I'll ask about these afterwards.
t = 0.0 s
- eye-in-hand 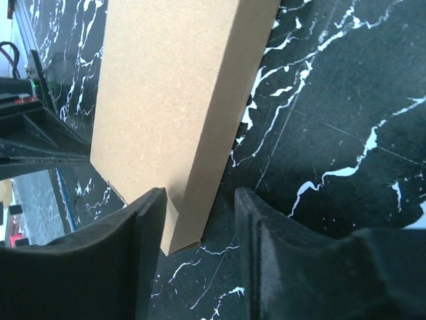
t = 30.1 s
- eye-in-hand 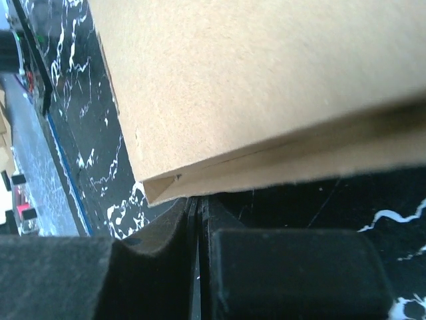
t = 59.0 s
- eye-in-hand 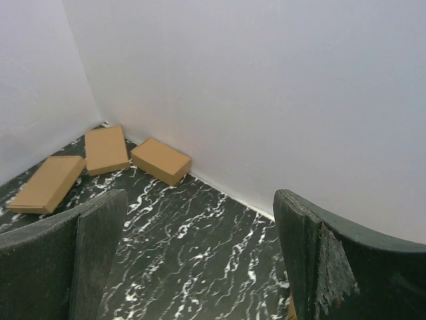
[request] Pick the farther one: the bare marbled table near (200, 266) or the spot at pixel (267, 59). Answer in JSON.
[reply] {"answer": "bare marbled table near (200, 266)"}
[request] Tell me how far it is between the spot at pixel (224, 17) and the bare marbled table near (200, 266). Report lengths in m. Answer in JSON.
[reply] {"answer_m": 0.580}
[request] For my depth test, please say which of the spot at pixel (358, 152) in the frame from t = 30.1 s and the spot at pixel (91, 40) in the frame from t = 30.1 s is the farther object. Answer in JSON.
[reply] {"answer": "spot at pixel (91, 40) in the frame from t = 30.1 s"}
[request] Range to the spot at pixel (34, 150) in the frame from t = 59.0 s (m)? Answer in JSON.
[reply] {"answer_m": 0.891}
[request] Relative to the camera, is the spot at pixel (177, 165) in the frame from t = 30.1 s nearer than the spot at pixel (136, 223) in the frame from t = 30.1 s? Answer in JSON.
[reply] {"answer": true}
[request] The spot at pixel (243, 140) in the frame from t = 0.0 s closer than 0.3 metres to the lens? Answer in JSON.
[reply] {"answer": true}
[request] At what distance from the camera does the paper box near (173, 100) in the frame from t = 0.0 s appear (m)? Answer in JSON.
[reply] {"answer_m": 0.147}
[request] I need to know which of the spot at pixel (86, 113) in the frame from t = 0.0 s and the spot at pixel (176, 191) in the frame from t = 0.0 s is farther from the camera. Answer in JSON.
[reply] {"answer": "spot at pixel (86, 113) in the frame from t = 0.0 s"}
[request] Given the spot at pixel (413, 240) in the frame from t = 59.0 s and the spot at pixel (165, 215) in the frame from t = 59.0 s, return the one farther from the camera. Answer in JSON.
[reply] {"answer": "spot at pixel (165, 215) in the frame from t = 59.0 s"}
